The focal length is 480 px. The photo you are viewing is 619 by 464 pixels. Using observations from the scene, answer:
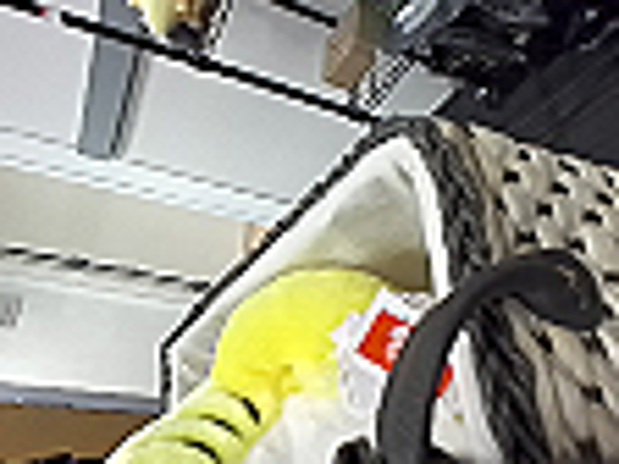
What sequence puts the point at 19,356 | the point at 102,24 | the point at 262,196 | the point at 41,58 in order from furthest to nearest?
the point at 19,356 > the point at 262,196 > the point at 41,58 > the point at 102,24

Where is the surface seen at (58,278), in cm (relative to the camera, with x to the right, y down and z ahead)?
(-156.7, 29.3, 299.4)

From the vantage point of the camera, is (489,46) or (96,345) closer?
(489,46)

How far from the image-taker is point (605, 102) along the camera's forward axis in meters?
1.25

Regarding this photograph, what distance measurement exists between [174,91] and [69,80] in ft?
1.12

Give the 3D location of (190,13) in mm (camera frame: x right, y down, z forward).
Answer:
(-249, -458, 1008)

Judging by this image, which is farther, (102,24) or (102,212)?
(102,212)

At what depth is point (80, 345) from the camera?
294.5 cm

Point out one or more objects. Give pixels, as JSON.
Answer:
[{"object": "dark loop handle", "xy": [411, 400]}]

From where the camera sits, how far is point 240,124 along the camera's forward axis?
1.81 metres

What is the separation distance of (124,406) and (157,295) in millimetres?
1800

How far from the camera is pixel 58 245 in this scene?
9.563 feet

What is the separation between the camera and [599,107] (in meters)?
1.26

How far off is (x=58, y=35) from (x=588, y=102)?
1.54 m

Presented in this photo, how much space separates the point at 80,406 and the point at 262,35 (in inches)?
48.72

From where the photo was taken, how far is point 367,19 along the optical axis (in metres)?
1.15

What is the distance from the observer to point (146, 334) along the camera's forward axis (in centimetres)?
315.1

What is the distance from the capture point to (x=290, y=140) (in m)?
1.89
